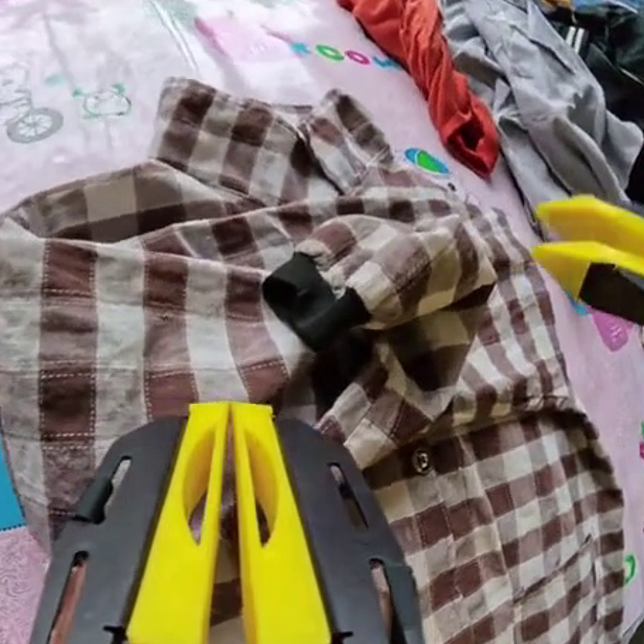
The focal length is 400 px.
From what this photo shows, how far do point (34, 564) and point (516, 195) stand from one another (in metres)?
0.706

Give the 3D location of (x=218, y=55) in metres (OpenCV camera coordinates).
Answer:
(-0.100, -0.325, 0.421)

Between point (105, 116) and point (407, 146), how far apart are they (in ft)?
1.121

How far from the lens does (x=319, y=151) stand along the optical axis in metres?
0.357

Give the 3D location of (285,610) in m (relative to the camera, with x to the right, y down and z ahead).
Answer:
(-0.004, 0.051, 0.059)

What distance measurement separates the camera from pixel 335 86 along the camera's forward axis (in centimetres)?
47.8

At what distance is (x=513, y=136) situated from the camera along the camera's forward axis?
1.865 ft

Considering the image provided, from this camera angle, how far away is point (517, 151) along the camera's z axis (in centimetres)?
56.2

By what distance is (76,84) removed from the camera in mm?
331

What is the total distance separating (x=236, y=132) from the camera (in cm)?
32.9

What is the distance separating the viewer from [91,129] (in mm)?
315

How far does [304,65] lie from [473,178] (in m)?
0.258

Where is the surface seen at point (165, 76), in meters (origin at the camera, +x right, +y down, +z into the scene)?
(-0.147, -0.275, 0.377)

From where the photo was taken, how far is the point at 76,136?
0.306 metres

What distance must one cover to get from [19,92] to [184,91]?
18.6 cm

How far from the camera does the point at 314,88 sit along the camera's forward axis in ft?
1.500
